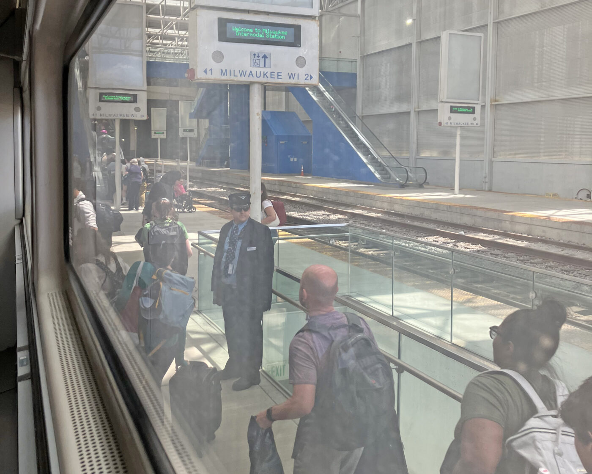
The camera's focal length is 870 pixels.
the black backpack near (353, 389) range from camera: 3.75m
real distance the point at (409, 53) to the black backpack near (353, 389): 2.41m
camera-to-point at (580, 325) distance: 3.11m
